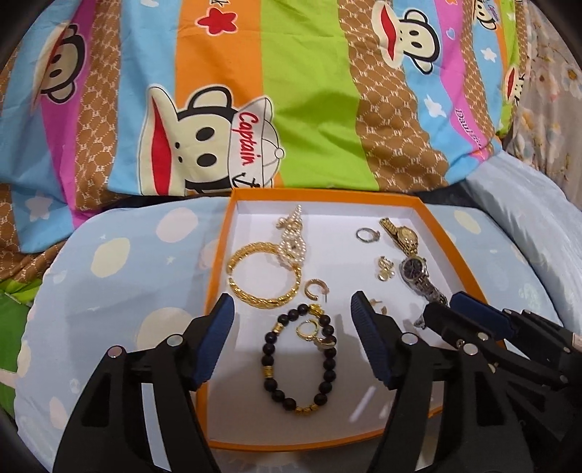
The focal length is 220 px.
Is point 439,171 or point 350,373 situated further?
point 439,171

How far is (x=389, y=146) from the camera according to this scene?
0.310m

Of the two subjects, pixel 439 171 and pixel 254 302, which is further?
pixel 439 171

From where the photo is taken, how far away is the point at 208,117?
0.850 ft

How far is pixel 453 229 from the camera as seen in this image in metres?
0.237

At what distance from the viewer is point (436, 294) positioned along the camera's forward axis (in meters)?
0.155

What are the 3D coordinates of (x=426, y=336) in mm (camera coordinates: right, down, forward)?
(105, 78, 138)

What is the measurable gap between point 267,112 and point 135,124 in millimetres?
202

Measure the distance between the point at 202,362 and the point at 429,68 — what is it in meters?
0.610

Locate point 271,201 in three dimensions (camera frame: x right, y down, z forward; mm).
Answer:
(-19, -34, 220)

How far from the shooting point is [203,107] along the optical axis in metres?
0.253

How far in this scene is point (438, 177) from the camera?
0.306 m

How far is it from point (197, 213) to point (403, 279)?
21.4cm

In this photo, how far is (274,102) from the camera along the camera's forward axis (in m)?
0.281

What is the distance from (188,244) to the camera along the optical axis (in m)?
0.192

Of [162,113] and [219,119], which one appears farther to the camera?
[219,119]

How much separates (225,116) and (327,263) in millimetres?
244

